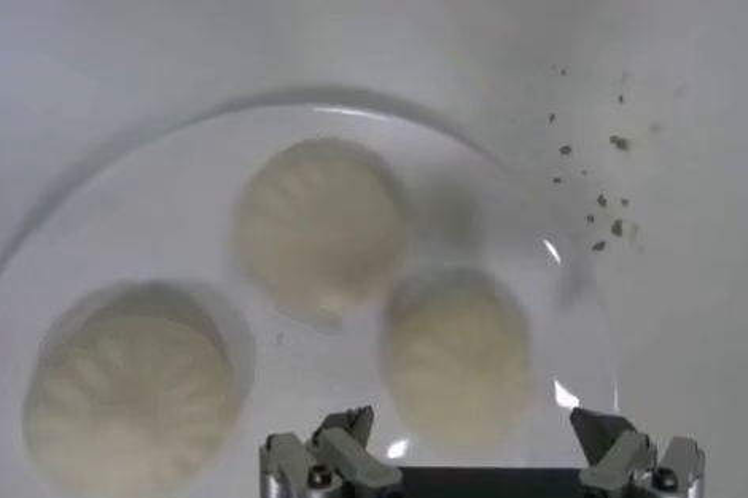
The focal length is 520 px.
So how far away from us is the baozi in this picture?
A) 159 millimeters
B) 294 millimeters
B) 294 millimeters

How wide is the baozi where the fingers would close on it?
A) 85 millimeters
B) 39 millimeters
A) 85 millimeters

